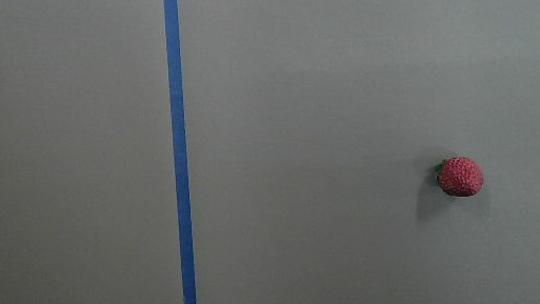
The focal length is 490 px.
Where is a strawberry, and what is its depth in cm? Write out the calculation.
Position in the image: (458, 174)
Endpoints: (458, 157), (461, 196)
Size in the image = √((461 − 458)² + (196 − 157)²) = 39 px
Real size ≈ 2.9 cm
Depth = focal length × real size ÷ size in the image = 490 × 2.9 ÷ 39 = 36.4 cm
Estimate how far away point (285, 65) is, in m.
0.369
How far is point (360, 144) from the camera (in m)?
0.378
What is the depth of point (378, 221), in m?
0.382
